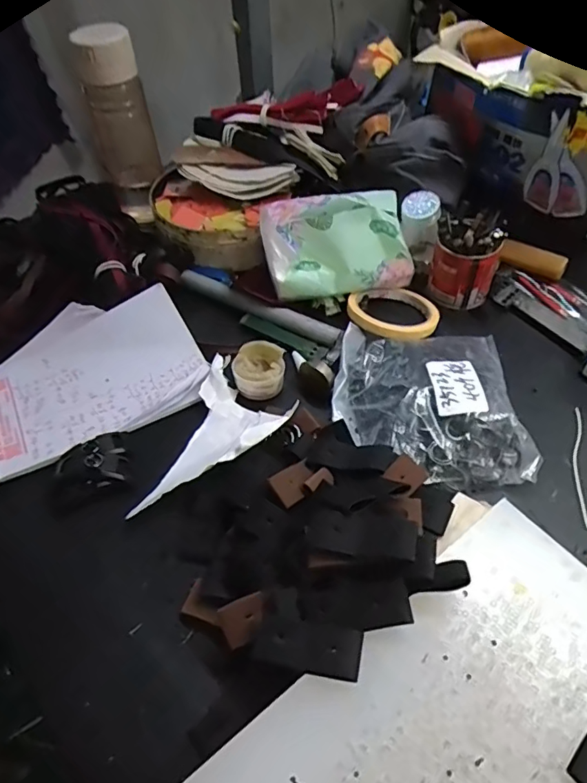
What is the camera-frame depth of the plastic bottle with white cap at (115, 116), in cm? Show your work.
Edges: (95, 23), (137, 188)
True size across the view ≈ 19.3 cm
Size in the image = √((137 − 95)² + (188 − 23)²) = 170 px
Focal length ≈ 490 px
Distance = focal length × true size / size in the image = 490 × 19.3 / 170 = 55.6 cm
